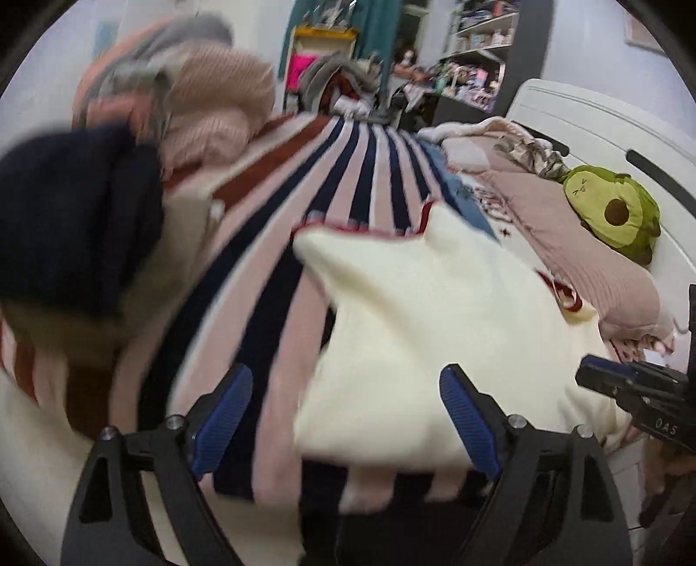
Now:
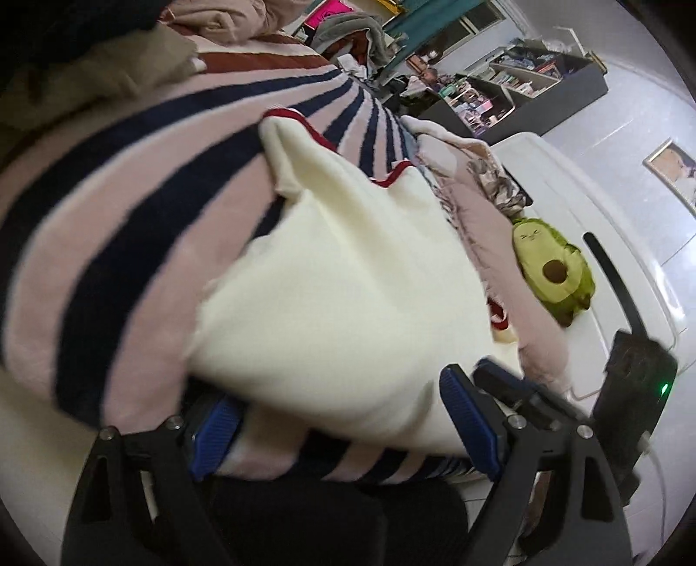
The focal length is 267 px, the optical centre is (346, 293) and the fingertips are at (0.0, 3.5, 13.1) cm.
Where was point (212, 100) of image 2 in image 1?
[244, 237]
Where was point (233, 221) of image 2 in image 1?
[304, 345]
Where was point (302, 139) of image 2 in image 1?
[328, 246]
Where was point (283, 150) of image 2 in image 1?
[318, 263]
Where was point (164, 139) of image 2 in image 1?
[227, 298]
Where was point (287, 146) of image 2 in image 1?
[319, 258]
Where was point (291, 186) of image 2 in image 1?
[334, 296]
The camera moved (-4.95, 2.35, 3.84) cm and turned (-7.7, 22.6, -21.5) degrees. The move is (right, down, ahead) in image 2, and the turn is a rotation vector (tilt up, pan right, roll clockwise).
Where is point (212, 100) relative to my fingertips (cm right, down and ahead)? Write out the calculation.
Same point in image 1: (244, 237)
Lens distortion: too large to triangulate
Depth ≈ 16.5 cm
Right of the camera ≈ -11.7 cm
Down from the camera ≈ -16.9 cm
From the fingertips = (right, down, depth) − fingertips = (-11.7, -16.9, 16.5) − (0.0, 3.5, 13.1) = (-11.7, -20.4, 3.4) cm
Between the fingers? no
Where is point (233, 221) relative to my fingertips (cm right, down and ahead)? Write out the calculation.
Same point in image 1: (304, 345)
Lens distortion: too large to triangulate
Depth ≈ 13.1 cm
Right of the camera ≈ -6.1 cm
Down from the camera ≈ -3.9 cm
From the fingertips = (right, down, depth) − fingertips = (-6.1, -3.9, 13.1) − (0.0, 3.5, 13.1) = (-6.1, -7.4, 0.0) cm
Between the fingers? no
